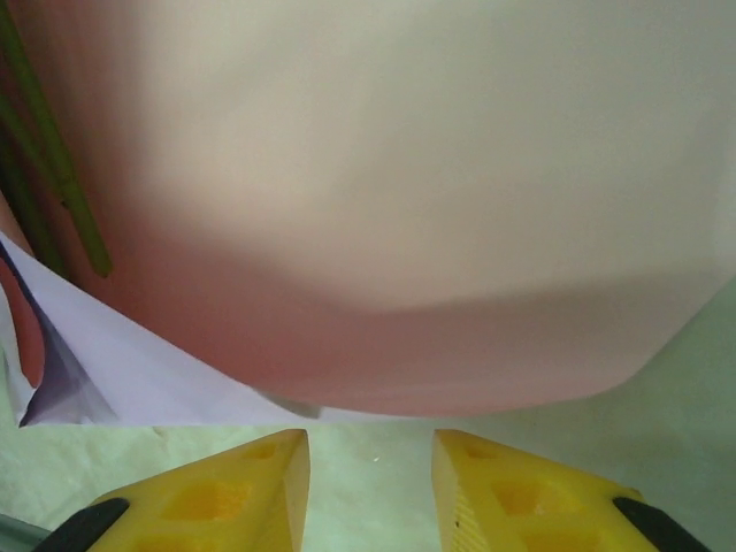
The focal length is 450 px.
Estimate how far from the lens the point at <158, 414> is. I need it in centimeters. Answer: About 15.8 cm.
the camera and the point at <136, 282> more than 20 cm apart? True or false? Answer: False.
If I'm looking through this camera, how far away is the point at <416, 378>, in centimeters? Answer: About 10.8 cm.
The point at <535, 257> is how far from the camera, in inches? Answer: Roughly 3.4 in.
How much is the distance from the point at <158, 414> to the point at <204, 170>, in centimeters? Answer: The distance is about 9.0 cm.
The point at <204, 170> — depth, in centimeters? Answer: The camera is 12.1 cm from the point at <204, 170>.
